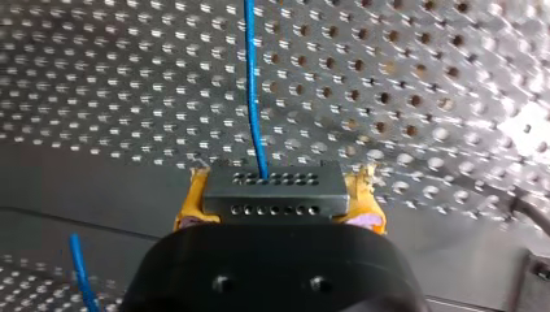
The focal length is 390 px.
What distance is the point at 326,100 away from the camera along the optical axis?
0.914 feet

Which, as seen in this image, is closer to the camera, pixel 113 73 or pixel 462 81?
pixel 462 81

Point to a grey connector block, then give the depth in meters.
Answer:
(273, 183), 0.117 meters

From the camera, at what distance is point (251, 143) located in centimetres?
30.0

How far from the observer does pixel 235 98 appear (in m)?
0.29

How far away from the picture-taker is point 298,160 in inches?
11.58

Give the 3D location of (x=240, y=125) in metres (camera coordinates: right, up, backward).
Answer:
(-0.028, 0.032, -0.299)

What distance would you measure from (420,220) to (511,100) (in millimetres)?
103

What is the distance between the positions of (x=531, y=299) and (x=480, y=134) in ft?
0.43

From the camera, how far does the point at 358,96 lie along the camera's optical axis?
273mm

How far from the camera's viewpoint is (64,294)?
1.256 feet

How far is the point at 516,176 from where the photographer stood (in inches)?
10.19

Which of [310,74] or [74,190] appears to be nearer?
[310,74]

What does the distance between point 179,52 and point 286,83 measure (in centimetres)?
8.6

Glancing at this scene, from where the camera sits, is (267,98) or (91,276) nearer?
(267,98)

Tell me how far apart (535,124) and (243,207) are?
22.4 cm

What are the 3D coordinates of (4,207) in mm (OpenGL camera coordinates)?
(-264, -39, -379)

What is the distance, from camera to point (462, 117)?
10.19 inches

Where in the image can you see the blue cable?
[252,83]
